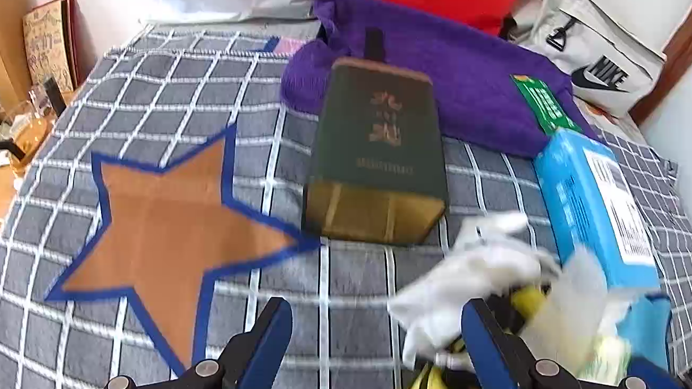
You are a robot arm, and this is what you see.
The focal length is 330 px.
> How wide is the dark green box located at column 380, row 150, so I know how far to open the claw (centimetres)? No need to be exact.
8
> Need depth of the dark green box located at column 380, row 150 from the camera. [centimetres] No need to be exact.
18
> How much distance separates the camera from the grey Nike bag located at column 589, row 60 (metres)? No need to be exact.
0.38
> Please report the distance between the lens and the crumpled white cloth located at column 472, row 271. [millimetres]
163
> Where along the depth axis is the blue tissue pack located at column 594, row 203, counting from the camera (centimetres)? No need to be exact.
22
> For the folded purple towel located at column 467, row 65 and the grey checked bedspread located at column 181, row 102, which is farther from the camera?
folded purple towel
